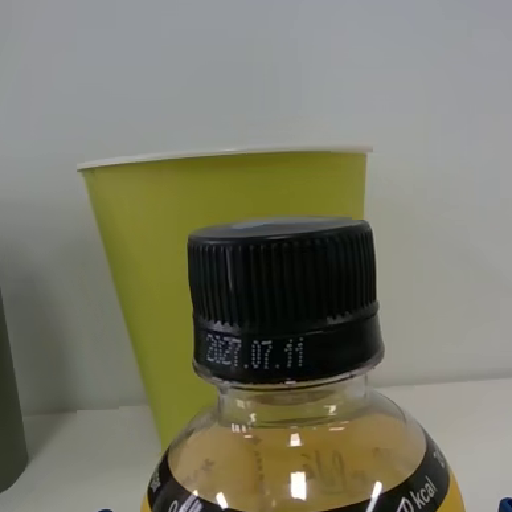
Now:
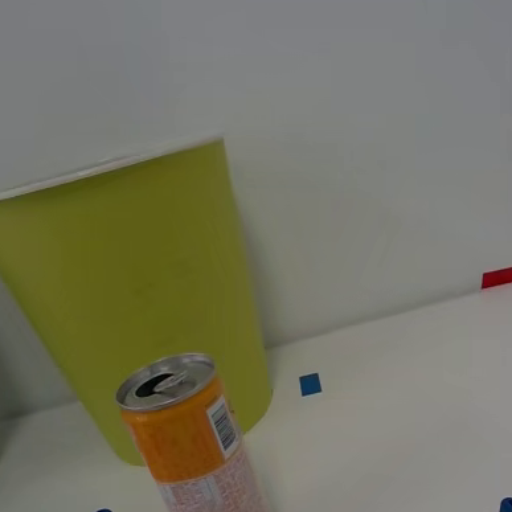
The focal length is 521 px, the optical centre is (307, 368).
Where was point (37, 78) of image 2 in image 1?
[181, 74]
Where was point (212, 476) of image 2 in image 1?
hidden
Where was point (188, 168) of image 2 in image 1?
[340, 172]
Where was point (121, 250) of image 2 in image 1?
hidden
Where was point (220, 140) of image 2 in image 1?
[364, 153]
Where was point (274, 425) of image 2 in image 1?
hidden
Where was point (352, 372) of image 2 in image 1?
[439, 429]
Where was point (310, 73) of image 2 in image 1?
[449, 118]
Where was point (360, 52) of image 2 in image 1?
[503, 107]
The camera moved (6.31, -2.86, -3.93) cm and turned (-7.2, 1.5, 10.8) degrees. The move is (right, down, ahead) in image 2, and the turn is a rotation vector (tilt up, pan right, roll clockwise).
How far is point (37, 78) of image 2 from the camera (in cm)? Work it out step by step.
Same point in image 1: (181, 74)
Lens distortion: small
Without the rotation = (181, 74) rotated by (7.2, -1.5, -10.8) degrees = (91, 12)
Parallax in y = 12 − 78 = -66 px
Pixels from centre = 12 − 368 = -356 px
Depth = (focal length × move down − pixels from centre × move ahead) / parallax = (521 × (-2.86) − (-356) × (-3.93)) / (-66) = (-1490.06 − 1399.08) / (-66) = -2889.14 / (-66) = 43.8 cm
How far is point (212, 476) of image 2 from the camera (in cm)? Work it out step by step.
Same point in image 1: hidden, so can't triangulate
Estimated depth ≈ 26.2 cm
